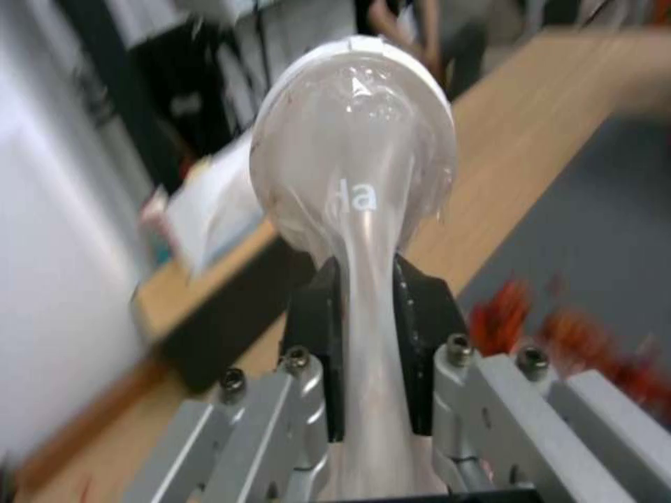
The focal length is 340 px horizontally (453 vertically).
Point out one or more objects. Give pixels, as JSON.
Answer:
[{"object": "cup", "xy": [354, 140]}]

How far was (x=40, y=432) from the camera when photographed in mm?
344

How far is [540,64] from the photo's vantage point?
676 mm

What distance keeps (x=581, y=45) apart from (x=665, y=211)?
45.4cm

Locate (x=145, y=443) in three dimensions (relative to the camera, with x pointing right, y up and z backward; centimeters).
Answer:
(-21.2, -15.8, -37.5)

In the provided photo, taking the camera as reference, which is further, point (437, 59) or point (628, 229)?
point (437, 59)

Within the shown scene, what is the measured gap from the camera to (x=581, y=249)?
1.200 ft

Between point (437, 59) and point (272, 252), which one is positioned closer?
point (272, 252)

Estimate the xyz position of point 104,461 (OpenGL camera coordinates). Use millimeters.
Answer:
(-255, -172, -370)

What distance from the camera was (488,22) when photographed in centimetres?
151.6

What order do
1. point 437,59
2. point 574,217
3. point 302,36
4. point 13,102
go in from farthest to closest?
point 302,36 > point 437,59 > point 574,217 > point 13,102

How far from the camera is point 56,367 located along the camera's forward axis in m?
0.33

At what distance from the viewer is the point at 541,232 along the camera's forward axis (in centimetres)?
39.7

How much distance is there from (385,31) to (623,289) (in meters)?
1.47

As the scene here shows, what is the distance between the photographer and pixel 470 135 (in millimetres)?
580

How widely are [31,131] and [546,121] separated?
666mm

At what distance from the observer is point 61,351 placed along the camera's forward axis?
0.33 m

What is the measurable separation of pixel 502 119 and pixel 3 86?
2.132 feet
